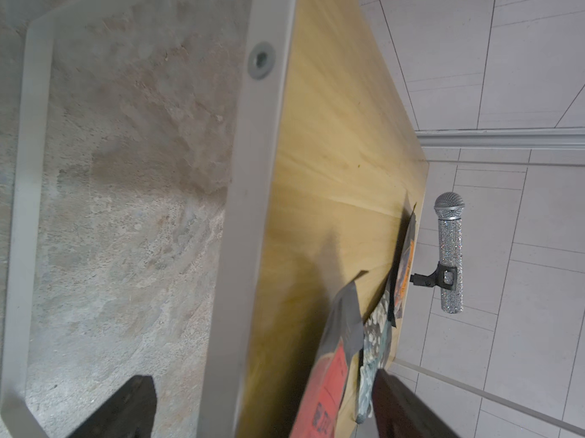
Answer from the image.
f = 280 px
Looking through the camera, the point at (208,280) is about 27.8 centimetres away.
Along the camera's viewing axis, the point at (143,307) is 21.9 centimetres out.
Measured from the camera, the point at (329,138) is 9.1 centimetres away.
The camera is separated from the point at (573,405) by 63.3 centimetres.
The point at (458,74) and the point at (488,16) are 12.4 centimetres apart.
